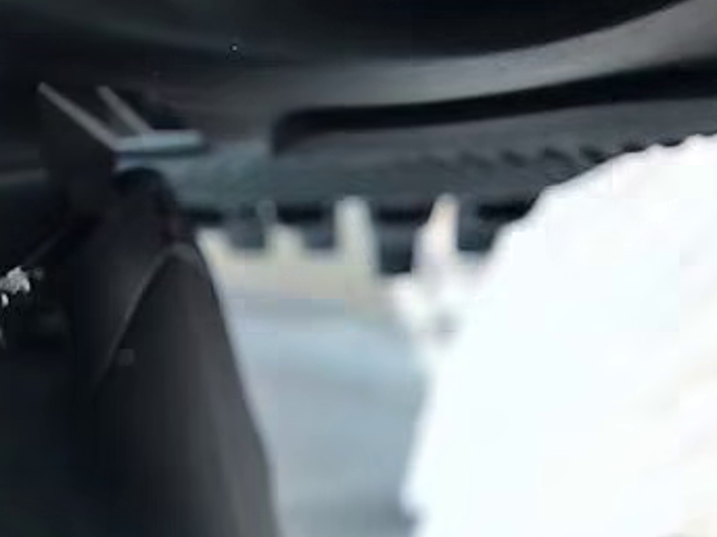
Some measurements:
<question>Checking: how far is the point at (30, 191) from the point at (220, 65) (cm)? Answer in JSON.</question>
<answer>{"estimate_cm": 2.0}</answer>
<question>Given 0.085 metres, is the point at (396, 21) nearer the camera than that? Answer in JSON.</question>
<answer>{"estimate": true}</answer>
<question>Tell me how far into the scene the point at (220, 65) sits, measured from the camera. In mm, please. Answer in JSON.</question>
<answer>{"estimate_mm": 53}</answer>
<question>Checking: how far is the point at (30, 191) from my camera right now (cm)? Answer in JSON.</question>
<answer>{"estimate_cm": 5.4}</answer>
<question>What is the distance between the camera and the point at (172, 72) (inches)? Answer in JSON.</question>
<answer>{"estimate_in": 2.1}</answer>
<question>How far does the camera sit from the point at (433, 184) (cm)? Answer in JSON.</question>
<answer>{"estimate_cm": 7.7}</answer>
